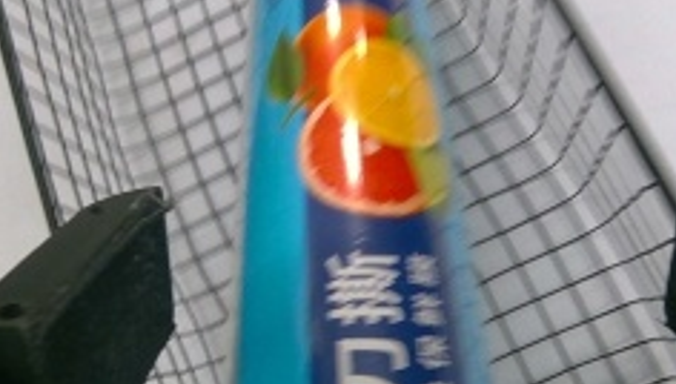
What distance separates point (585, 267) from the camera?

8.3 inches.

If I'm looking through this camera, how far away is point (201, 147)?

10.0 inches.

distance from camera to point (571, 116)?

8.6 inches.

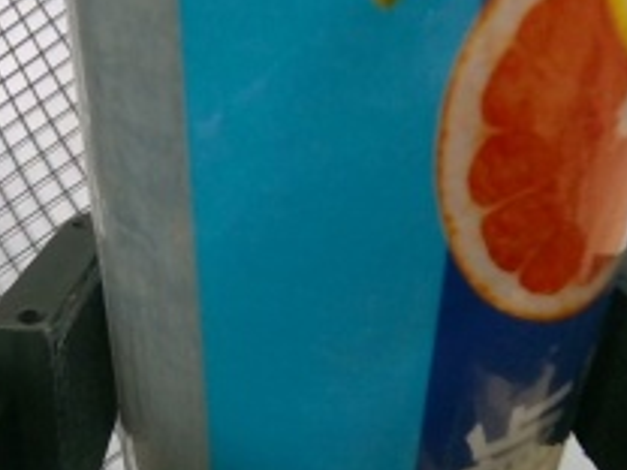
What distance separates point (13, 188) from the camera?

12.1 inches.

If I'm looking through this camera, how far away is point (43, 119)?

12.4 inches.

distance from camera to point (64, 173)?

12.0 inches.

